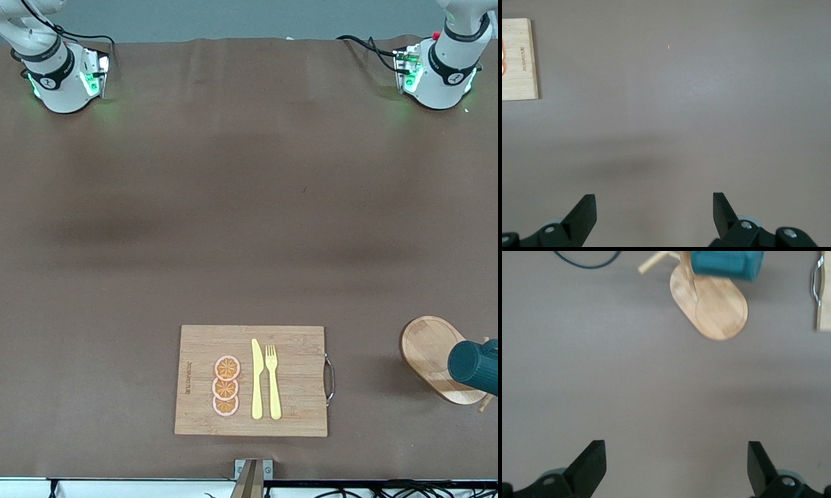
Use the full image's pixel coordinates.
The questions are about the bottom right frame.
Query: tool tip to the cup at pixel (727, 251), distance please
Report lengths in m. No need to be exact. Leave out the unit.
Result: 0.29
